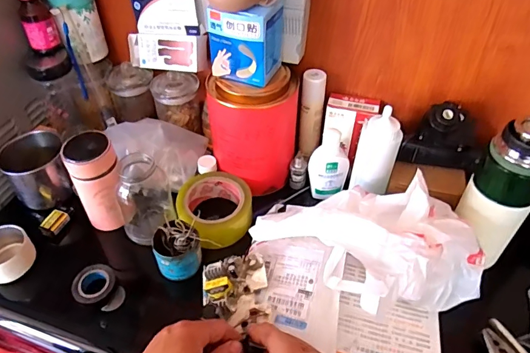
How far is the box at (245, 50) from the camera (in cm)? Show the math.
Edge pixels: (256, 5), (256, 87)
Actual size ≈ 10.5 cm
Size in pixels = 87 − 5 = 82 px
Focal length ≈ 410 px
Distance = focal length × actual size / size in pixels = 410 × 10.5 / 82 = 52.5 cm
